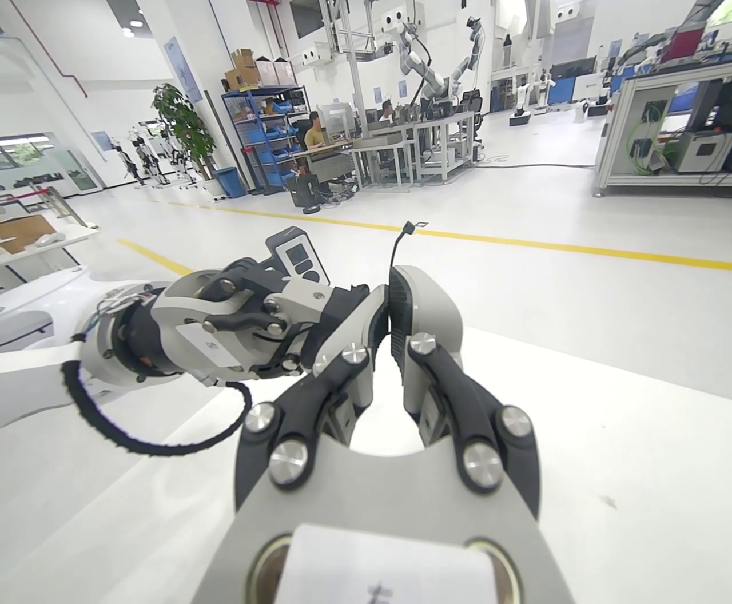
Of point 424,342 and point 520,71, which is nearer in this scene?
point 424,342

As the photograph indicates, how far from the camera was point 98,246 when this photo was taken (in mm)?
3596

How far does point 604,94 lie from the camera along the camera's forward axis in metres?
4.73

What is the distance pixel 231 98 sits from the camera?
4082 millimetres

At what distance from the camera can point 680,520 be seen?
0.759 feet

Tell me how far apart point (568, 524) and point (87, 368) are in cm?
40.9

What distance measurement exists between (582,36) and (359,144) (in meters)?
4.90

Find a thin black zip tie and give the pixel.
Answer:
(409,228)

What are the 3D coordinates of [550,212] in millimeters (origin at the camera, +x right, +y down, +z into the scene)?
(1512, -652, 2363)

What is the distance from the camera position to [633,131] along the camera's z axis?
7.127 feet

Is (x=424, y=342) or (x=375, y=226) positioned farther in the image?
(x=375, y=226)

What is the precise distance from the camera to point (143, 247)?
3.29 m

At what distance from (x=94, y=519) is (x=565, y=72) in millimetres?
7657

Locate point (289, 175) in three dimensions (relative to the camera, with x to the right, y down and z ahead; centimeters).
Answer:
(-173.0, -187.4, 443.2)

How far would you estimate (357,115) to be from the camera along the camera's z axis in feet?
12.76

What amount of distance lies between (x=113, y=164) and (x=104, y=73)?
1.62 m

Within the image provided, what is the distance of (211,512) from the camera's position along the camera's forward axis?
0.29 meters

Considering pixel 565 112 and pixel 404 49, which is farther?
pixel 565 112
